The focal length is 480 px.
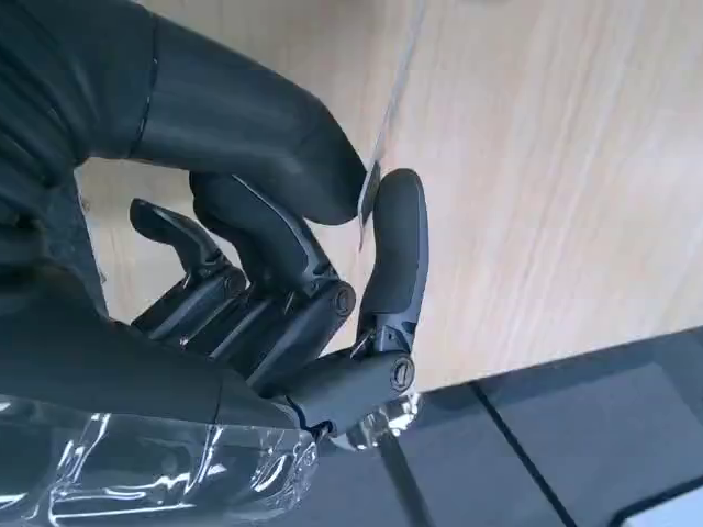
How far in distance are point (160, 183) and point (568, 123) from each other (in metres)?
0.169

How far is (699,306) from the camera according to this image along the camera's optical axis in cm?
33.8

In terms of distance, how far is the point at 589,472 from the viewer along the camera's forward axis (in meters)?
2.266

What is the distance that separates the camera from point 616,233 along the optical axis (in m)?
0.256

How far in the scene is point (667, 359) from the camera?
124.8 centimetres

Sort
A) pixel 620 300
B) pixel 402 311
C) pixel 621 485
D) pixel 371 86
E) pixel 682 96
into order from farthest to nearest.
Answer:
pixel 621 485 → pixel 620 300 → pixel 682 96 → pixel 371 86 → pixel 402 311

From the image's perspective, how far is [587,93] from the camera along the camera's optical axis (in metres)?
0.199

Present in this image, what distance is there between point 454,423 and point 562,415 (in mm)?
560

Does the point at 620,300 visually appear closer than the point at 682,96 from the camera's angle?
No

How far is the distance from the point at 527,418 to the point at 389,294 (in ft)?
6.202

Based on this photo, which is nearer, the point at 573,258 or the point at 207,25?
the point at 207,25

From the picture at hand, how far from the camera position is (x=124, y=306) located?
191 millimetres

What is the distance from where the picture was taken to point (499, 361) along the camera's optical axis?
28.1cm

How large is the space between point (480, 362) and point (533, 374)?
5.047ft

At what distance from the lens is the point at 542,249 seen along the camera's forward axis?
24.2 centimetres

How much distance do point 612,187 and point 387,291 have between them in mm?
169

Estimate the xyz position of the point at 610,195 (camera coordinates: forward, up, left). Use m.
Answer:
(0.238, 0.035, -0.134)

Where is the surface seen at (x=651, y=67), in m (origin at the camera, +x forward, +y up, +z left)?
(0.204, 0.087, -0.134)

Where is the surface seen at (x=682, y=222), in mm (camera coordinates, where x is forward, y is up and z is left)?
(273, 25, -199)

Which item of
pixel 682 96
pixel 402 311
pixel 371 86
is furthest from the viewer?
pixel 682 96

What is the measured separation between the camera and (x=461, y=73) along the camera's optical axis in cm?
17.7

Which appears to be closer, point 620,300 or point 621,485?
point 620,300

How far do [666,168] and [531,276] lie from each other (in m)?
0.091
